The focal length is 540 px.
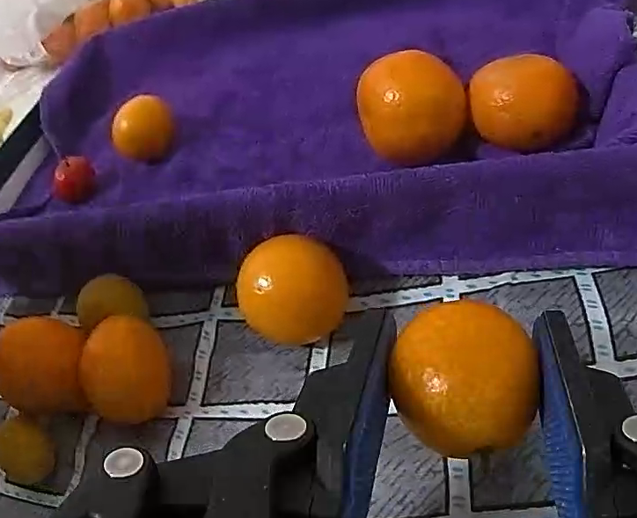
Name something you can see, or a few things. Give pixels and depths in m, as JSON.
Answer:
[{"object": "small red fruit", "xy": [74, 177], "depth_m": 0.258}, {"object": "purple towel", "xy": [296, 69], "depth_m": 0.288}, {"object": "small orange fruit", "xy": [142, 127], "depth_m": 0.254}]

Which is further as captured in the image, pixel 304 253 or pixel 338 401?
pixel 304 253

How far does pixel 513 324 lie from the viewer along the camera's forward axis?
0.101 m

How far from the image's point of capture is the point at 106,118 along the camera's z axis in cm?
32.8

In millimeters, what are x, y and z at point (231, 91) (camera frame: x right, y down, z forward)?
(-52, -92, 295)

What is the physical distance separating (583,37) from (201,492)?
0.651 ft

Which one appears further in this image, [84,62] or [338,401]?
[84,62]

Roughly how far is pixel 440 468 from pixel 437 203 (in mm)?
74

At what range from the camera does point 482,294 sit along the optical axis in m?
0.160

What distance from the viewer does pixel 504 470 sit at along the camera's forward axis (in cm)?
12.1

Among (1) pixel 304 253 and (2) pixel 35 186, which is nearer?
(1) pixel 304 253

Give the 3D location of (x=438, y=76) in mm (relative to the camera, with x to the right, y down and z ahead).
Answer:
(42, -65, 183)

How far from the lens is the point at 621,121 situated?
0.148m

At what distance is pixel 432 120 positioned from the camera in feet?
0.599

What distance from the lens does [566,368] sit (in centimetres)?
8.6

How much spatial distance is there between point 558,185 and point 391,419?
0.263 ft

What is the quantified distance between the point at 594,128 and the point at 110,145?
25.6 cm

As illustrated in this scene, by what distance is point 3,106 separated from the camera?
44.2 centimetres
